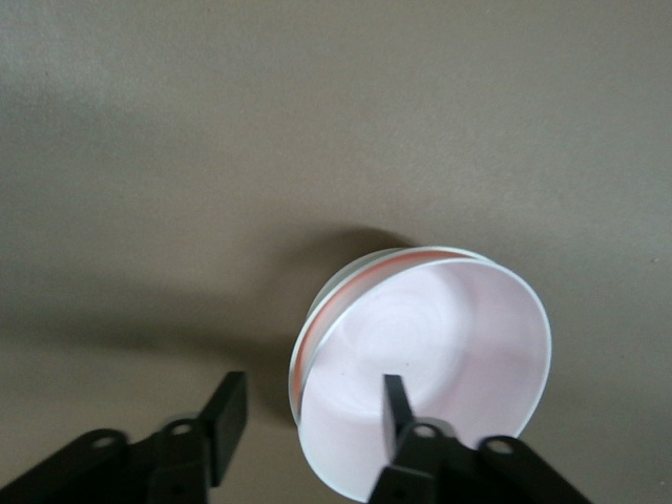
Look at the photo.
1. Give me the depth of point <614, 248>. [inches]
9.3 inches, roughly.
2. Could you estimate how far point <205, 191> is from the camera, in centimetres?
Its depth is about 18.7 centimetres.
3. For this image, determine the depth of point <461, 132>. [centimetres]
Looks like 20.4 centimetres.
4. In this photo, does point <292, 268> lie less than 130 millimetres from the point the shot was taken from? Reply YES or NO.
NO
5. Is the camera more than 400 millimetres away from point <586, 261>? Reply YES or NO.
NO
